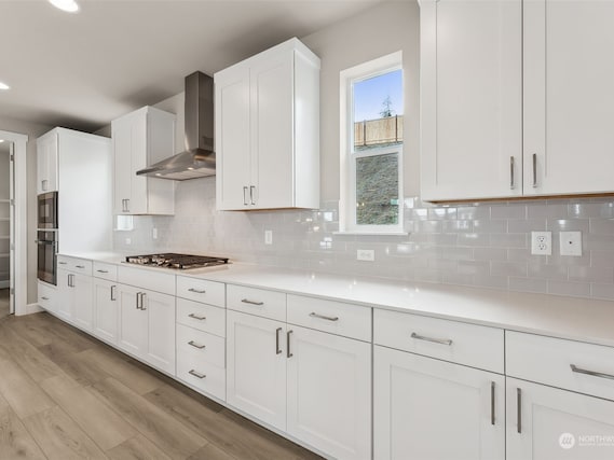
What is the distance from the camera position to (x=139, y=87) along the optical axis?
3.20 metres

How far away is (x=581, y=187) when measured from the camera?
1.28m

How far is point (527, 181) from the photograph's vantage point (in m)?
1.38

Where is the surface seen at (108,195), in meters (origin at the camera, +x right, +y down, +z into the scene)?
(-2.85, -0.49, 4.34)

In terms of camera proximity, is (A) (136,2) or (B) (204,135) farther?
(B) (204,135)

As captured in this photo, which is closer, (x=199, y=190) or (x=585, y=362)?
(x=585, y=362)

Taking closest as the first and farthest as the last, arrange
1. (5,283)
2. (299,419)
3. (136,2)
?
(299,419) → (136,2) → (5,283)

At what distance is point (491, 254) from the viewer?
68.7 inches

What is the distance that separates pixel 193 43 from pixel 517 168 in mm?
2438

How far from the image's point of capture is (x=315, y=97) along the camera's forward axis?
2319mm

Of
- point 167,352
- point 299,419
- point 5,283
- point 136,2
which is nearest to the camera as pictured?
point 299,419

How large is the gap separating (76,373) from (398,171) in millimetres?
3032

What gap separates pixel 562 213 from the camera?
158cm

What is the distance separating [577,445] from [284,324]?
1.22m

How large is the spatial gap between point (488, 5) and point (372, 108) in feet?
2.95

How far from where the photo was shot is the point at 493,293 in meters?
1.64

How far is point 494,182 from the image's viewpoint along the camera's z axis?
56.8 inches

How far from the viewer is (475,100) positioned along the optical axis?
148 cm

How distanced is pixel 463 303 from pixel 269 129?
1633 mm

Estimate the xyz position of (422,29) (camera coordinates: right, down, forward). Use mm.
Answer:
(586, -1026, 1624)

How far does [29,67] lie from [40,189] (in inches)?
79.3

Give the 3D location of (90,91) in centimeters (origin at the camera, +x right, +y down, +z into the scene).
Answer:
(-233, -149, 324)
